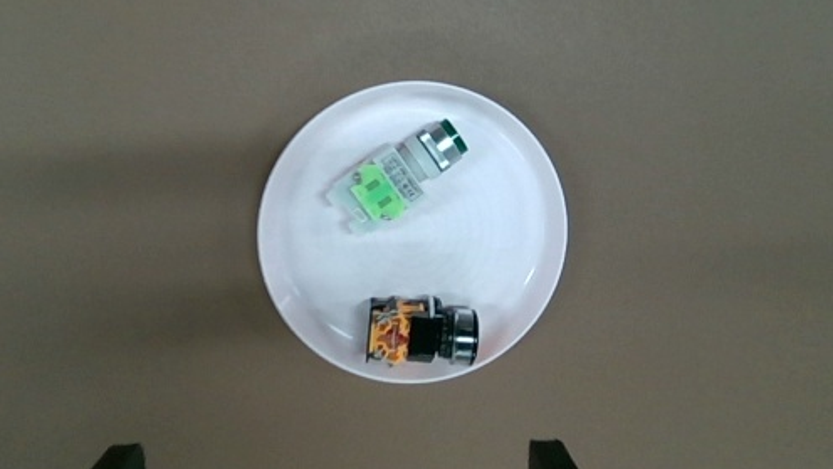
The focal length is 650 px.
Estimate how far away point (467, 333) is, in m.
0.39
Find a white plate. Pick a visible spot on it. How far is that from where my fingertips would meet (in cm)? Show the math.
Where the fingertips would meet: at (337, 454), depth ≈ 16.4 cm
White plate: at (482, 247), depth ≈ 40.6 cm
Forward = object depth − fingertip depth = 40.6 − 16.4 = 24.2 cm
Right of the fingertips ≈ 7.5 cm
Down from the fingertips ≈ -4.1 cm
Straight-line distance = √(forward² + right² + down²) = √(24.2² + 7.5² + (-4.1)²) = 25.7 cm
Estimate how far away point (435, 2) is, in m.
0.38
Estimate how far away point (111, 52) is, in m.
0.38
